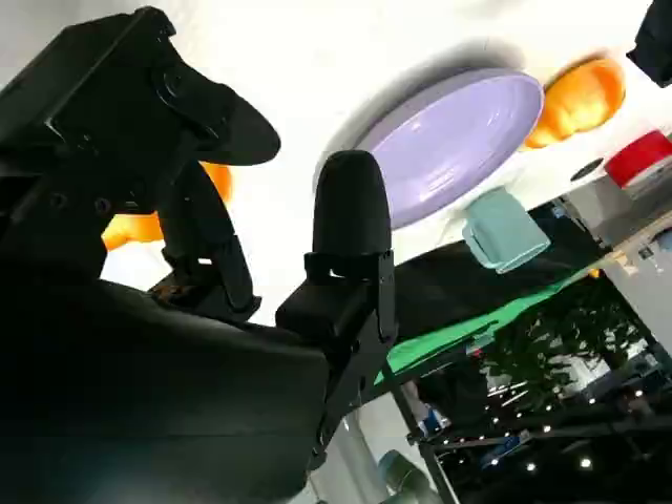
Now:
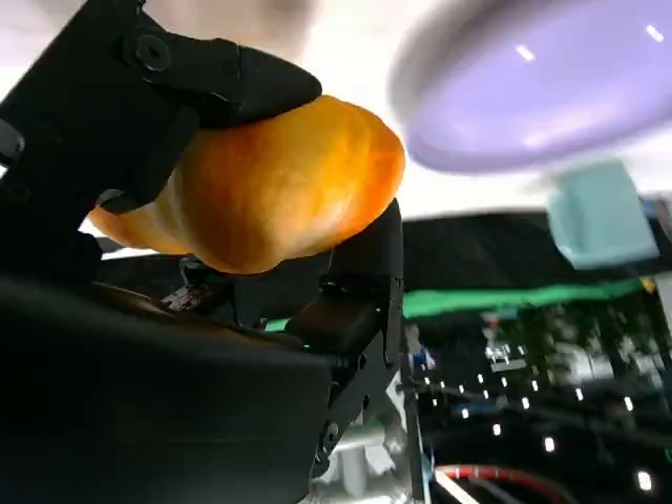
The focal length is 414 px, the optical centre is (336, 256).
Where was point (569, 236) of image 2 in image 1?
[487, 252]
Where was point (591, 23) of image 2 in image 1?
[420, 119]
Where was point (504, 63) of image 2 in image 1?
[380, 154]
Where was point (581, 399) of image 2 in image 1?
[593, 402]
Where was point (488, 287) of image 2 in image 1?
[455, 319]
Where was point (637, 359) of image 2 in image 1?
[627, 349]
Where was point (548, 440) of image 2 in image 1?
[584, 459]
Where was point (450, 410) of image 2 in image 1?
[480, 464]
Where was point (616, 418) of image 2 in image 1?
[633, 411]
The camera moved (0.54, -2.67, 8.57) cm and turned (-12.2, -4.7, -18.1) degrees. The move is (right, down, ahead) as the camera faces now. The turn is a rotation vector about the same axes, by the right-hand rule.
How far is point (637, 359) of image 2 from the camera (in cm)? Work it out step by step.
In image 1: (627, 349)
Lens distortion: small
Without the rotation = (627, 349) rotated by (12.2, 4.7, 18.1) degrees = (633, 355)
Shift in x = 633 - 637 = -4 px, too small to triangulate
Estimated depth ≈ 374.3 cm
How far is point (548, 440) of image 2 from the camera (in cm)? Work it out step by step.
In image 1: (584, 459)
Lens distortion: small
Without the rotation = (584, 459) rotated by (12.2, 4.7, 18.1) degrees = (546, 433)
Shift in y = 433 - 440 = -7 px, too small to triangulate
Estimated depth ≈ 392.0 cm
